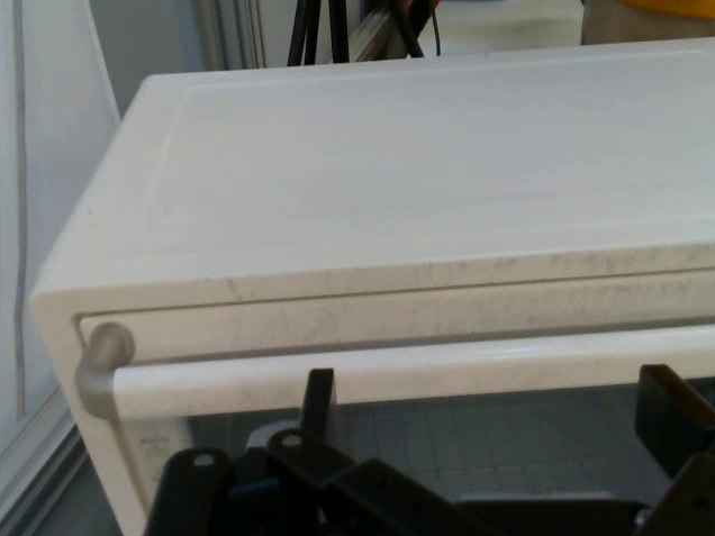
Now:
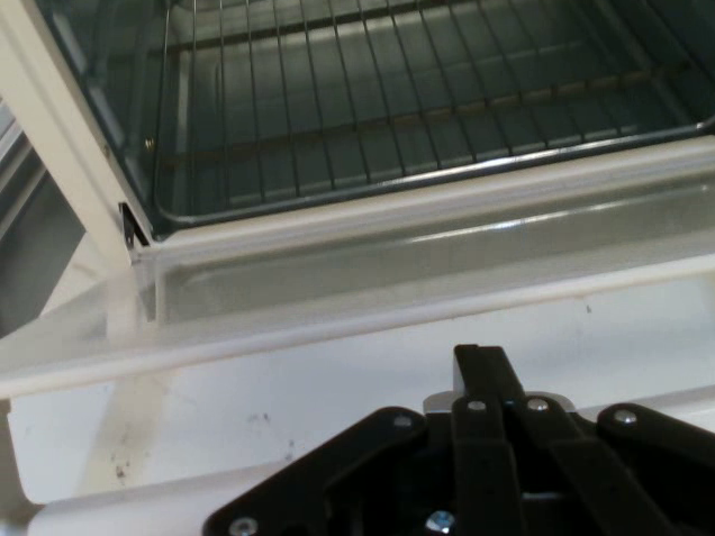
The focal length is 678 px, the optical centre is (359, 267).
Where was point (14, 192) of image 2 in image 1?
[62, 469]
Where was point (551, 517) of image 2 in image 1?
on the gripper
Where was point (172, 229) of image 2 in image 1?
out of view
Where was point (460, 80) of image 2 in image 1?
[473, 433]
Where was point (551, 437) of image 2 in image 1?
on the gripper
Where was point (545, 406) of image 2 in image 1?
on the gripper
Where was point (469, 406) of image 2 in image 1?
on the gripper
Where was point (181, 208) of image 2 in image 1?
out of view
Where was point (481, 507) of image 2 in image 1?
on the gripper
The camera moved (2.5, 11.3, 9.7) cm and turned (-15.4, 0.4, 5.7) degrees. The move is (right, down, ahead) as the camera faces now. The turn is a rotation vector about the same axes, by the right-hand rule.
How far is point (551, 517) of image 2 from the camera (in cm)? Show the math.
Same point in image 1: it moves with the camera, so can't triangulate
Estimated depth ≈ 11.0 cm
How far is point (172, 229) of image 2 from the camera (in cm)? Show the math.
Same point in image 1: out of view, so can't triangulate
Estimated depth ≈ 43.7 cm
